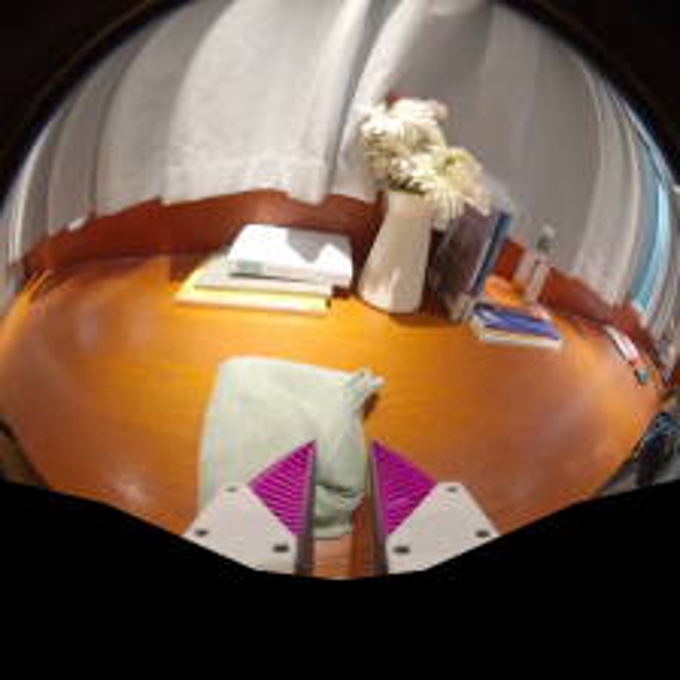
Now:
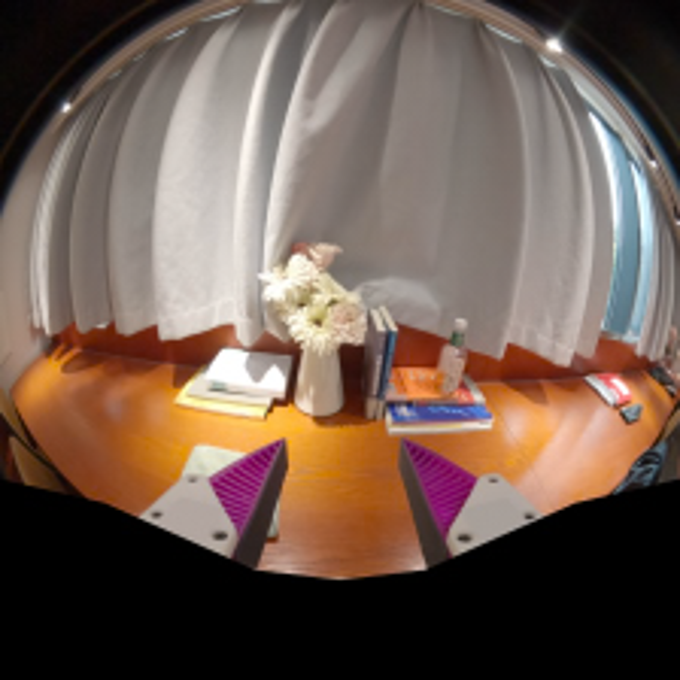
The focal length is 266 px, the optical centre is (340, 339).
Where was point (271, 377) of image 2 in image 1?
[330, 258]
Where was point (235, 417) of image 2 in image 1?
[277, 313]
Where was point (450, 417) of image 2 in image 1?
[530, 330]
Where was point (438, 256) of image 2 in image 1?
[519, 162]
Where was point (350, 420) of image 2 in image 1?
[434, 320]
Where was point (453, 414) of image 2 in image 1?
[531, 328]
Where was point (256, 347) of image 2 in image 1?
[296, 224]
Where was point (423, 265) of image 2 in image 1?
[506, 165]
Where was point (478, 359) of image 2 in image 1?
hidden
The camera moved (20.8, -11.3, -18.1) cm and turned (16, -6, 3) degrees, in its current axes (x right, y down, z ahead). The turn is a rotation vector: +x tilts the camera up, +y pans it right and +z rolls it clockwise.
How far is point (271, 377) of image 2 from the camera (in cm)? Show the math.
Match in image 1: (330, 258)
Lens distortion: small
Corrected for the turn = (330, 258) rotated by (-16, 6, -3) degrees = (356, 335)
Shift in x = 356 - 271 = 85 px
Pixels from centre = 356 - 340 = 16 px
Depth = (focal length * move right - pixels from centre * move ahead) / shift = (266 * 20.8 - 16 * (-18.1)) / 85 = (5532.8 - (-289.6)) / 85 = 5822.4 / 85 = 68.5 cm
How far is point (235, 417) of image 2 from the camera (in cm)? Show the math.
Match in image 1: (277, 313)
Lens distortion: too large to triangulate
Depth by eye: about 61.5 cm
